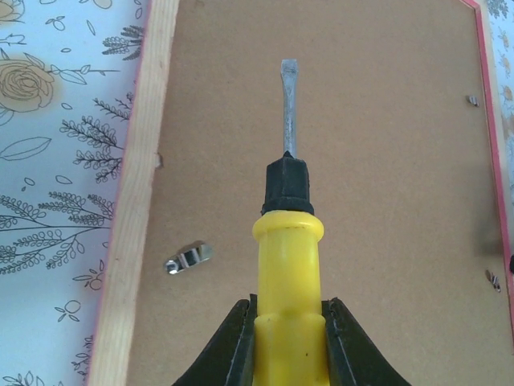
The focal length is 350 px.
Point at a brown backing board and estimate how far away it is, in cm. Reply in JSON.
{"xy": [393, 136], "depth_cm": 26.8}
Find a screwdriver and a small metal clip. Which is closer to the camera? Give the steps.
Screwdriver: at (291, 362), depth ≈ 7.1 cm
Small metal clip: at (197, 253), depth ≈ 18.4 cm
Comparison: 7.1 < 18.4
Closer: screwdriver
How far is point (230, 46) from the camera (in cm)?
22.1
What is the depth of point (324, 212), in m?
0.22
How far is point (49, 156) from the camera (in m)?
0.16
